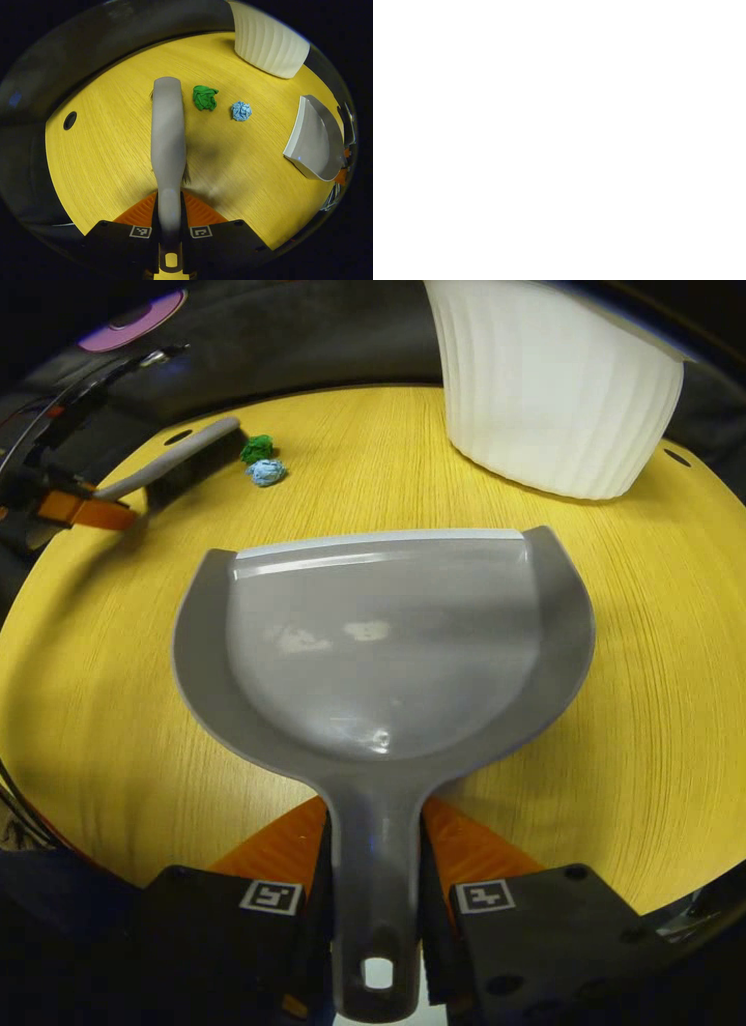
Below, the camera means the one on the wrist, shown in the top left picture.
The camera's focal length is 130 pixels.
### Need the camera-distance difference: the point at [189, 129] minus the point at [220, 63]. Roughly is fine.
approx. -0.04m

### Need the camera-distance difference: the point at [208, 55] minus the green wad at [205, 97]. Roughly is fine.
approx. 0.05m

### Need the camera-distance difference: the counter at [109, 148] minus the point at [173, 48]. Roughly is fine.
approx. -0.07m

